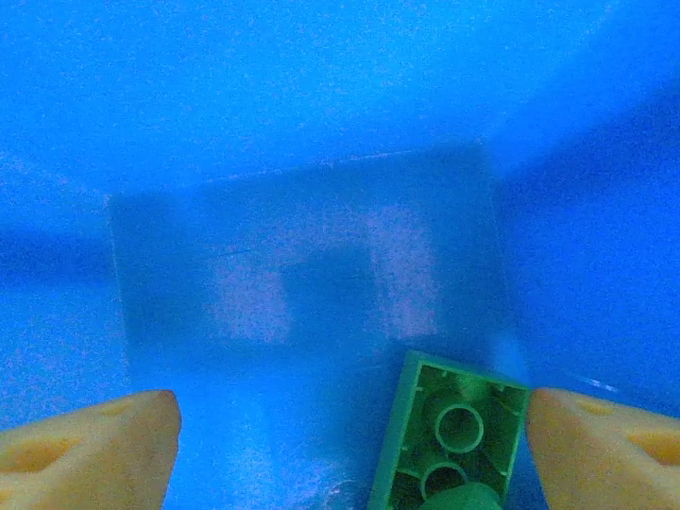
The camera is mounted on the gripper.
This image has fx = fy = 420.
what depth is the surface at (x=495, y=124) at
A. 13 centimeters
B. 9 centimeters
C. 6 centimeters
D. 4 centimeters
A. 13 centimeters

Distance between the surface at (x=387, y=277) and the surface at (x=495, y=124) please
A. 3 centimeters
B. 6 centimeters
C. 4 centimeters
D. 2 centimeters
B. 6 centimeters

Camera-to-surface at (x=471, y=216) range?
A. 50 centimeters
B. 26 centimeters
C. 97 centimeters
D. 14 centimeters
D. 14 centimeters

